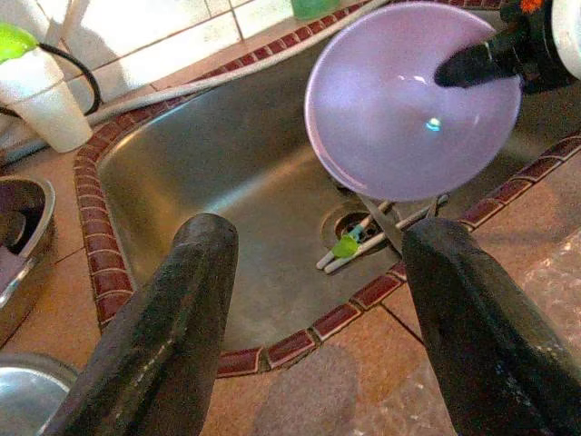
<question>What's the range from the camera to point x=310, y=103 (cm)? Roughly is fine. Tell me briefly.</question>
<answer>From the viewpoint of this photo, point x=310, y=103 is 29 cm away.</answer>
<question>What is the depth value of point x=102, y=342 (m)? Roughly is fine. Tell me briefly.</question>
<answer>The distance from the camera to point x=102, y=342 is 0.06 m.</answer>
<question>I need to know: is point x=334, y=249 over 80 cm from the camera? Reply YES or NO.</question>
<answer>NO</answer>
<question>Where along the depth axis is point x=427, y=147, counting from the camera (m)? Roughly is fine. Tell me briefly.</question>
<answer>The camera sees point x=427, y=147 at a depth of 0.30 m.</answer>
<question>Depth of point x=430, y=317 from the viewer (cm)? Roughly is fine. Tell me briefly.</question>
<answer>Point x=430, y=317 is at a depth of 9 cm.</answer>
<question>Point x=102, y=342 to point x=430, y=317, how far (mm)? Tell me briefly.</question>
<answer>The distance separating point x=102, y=342 and point x=430, y=317 is roughly 71 mm.</answer>
